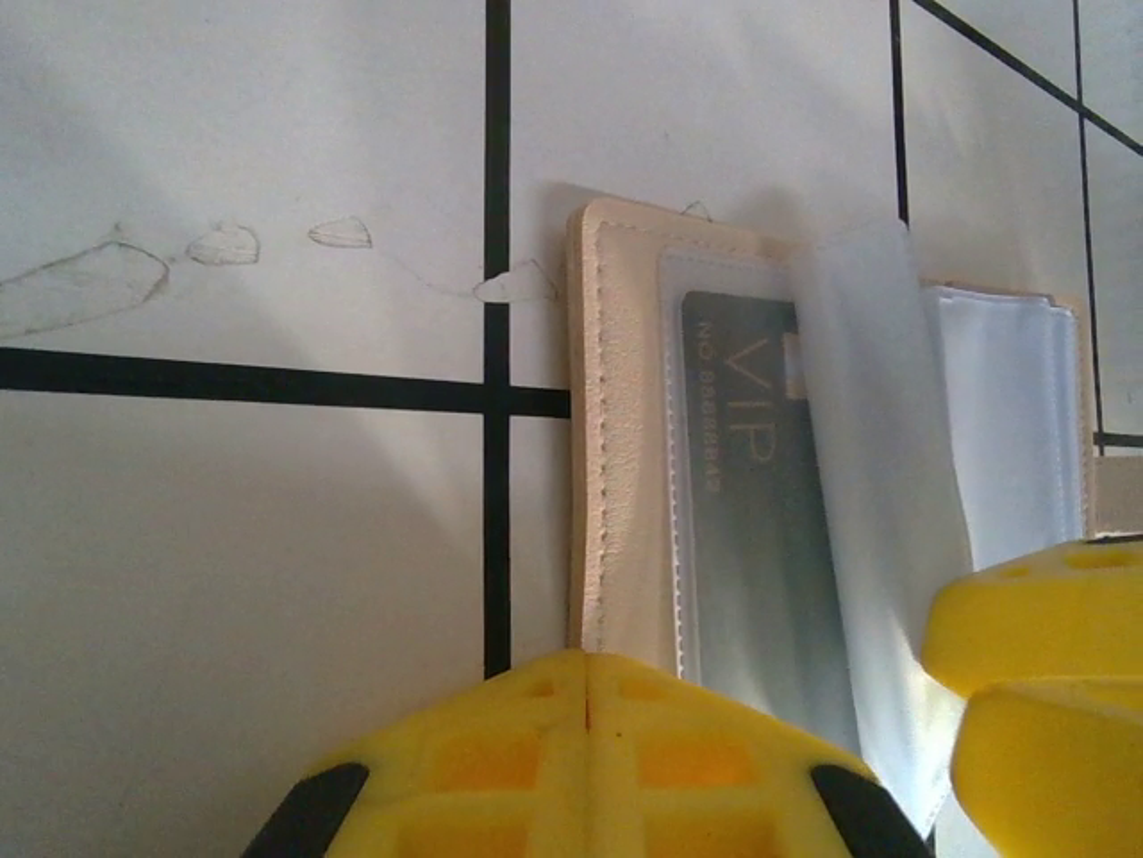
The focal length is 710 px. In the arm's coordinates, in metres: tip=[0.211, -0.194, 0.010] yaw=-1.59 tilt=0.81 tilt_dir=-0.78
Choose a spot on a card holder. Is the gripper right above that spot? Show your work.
Card holder: pixel (604, 447)
Spot straight below the gripper: (564, 685)
Offset right in the picture ~ 0.002 m
Offset up in the picture ~ 0.032 m
Picture right, in the arm's axes = (cos(yaw), sin(yaw)) = (cos(-1.59), sin(-1.59)) = (-0.019, -1.000)
Picture up, in the arm's axes = (-sin(yaw), cos(yaw)) = (1.000, -0.019)
Move = offset right * picture right + offset up * picture up = 0.002 * (-0.019, -1.000) + 0.032 * (1.000, -0.019) = (0.032, -0.003) m
Goal = tip + move = (0.211, -0.194) + (0.032, -0.003) = (0.243, -0.197) m
Length of the move = sqrt(0.032**2 + (-0.003)**2) = 0.032 m
Lined up (within 0.02 m)? 0.032 >= 0.02, so no
